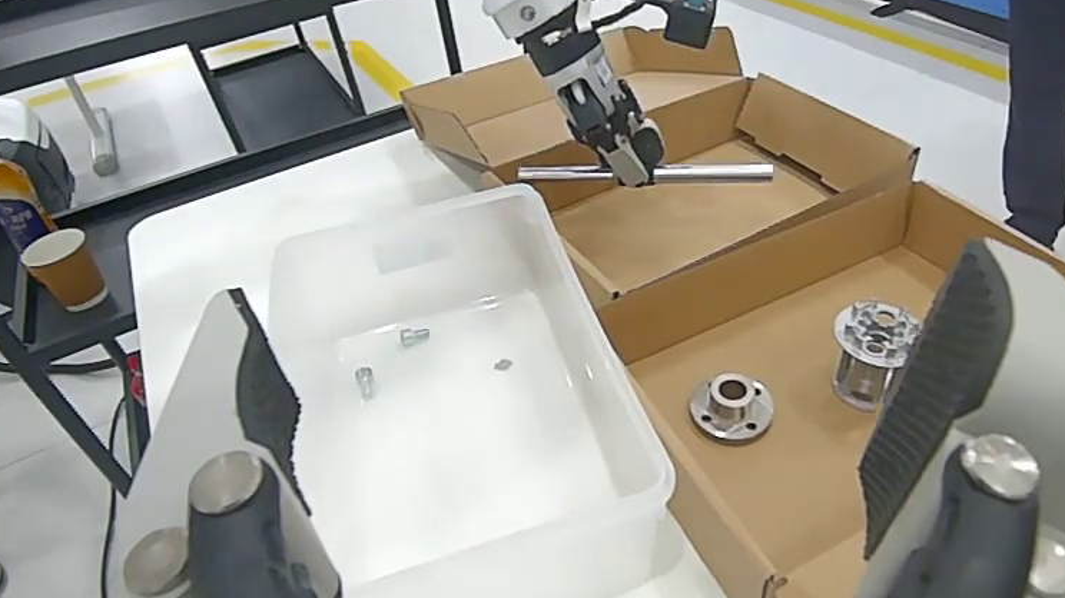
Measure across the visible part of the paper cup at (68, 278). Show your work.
Real size ≈ 11.2 cm
Edges: (46, 234), (84, 310)
Apparent size = √((84 − 46)² + (310 − 234)²) = 85 px
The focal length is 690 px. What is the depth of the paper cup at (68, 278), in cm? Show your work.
Distance = focal length × real size / apparent size = 690 × 11.2 / 85 = 90.9 cm
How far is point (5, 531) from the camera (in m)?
1.032
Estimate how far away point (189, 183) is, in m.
1.088
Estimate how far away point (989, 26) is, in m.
2.162
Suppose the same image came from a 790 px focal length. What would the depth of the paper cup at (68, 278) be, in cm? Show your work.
Distance = focal length × real size / apparent size = 790 × 11.2 / 85 = 104.1 cm
